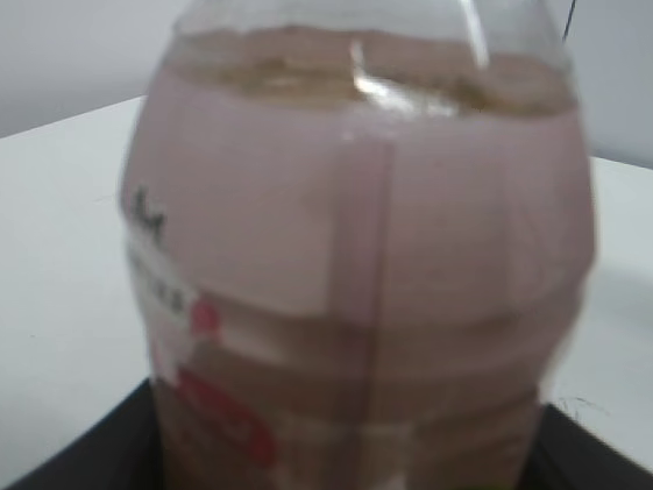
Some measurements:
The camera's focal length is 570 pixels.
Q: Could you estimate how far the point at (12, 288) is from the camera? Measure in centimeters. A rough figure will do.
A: 29 cm
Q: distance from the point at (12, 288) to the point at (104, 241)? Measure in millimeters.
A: 58 mm
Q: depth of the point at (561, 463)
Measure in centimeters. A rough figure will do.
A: 8 cm
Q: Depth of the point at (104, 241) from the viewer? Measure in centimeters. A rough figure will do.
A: 34 cm
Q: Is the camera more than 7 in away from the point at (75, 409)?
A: Yes
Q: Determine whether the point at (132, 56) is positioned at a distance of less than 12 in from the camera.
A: No
